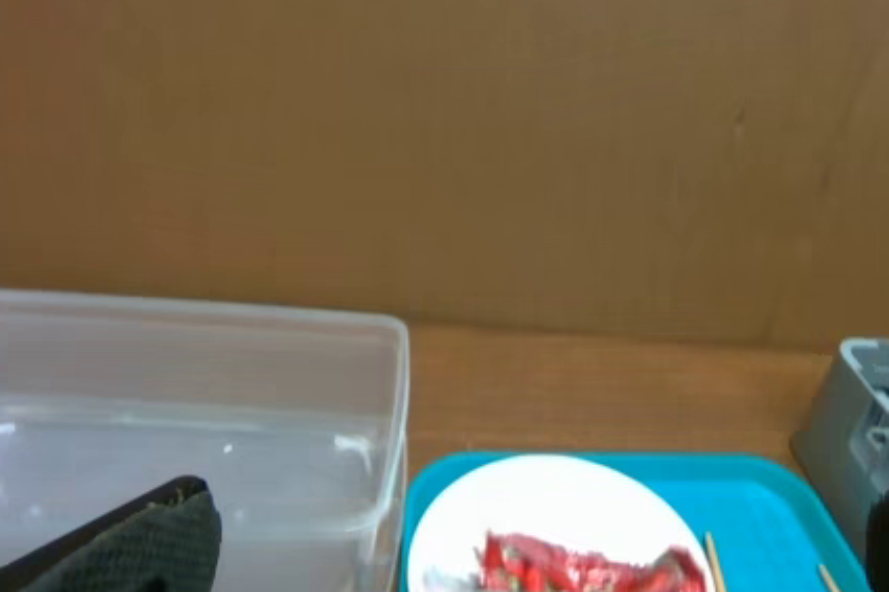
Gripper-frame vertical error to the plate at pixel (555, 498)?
Down 280 millimetres.

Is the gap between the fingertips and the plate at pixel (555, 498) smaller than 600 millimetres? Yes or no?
Yes.

